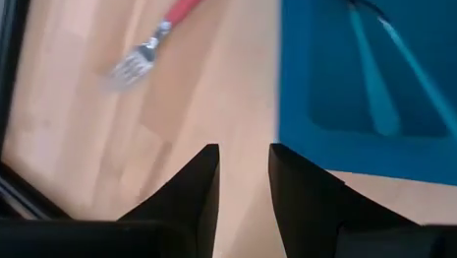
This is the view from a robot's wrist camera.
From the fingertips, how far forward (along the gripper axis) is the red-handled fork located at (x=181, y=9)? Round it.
Estimated 20 cm.
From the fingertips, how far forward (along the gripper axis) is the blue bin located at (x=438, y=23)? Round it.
Estimated 13 cm.
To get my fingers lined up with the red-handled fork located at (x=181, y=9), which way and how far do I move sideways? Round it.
Estimate: 4 cm left.
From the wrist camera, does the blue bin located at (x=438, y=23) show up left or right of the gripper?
Right!
